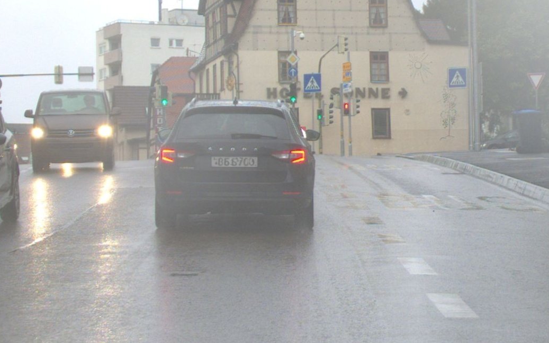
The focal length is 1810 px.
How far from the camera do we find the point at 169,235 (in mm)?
19408

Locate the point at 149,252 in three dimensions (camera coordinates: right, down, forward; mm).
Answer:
(-1190, 766, 17365)

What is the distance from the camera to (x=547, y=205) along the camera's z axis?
25790 millimetres

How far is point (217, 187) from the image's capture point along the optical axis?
19135mm

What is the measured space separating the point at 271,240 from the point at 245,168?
0.95 metres

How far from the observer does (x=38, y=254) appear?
1754 centimetres

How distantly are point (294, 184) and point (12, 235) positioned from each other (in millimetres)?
3149

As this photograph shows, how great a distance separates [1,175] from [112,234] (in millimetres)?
1462

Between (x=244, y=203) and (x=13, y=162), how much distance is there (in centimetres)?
264

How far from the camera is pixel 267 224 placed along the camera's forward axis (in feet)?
63.5

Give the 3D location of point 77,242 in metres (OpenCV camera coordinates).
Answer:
(-2.04, 0.72, 18.85)

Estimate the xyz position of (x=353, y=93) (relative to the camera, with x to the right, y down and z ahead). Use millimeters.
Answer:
(3453, -3369, 79048)

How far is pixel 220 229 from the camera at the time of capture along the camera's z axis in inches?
765

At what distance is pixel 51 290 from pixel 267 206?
543 centimetres

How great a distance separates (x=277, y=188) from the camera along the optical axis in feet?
62.6

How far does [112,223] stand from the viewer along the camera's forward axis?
21312mm

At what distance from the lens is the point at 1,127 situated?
69.0ft

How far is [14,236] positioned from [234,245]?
308 centimetres
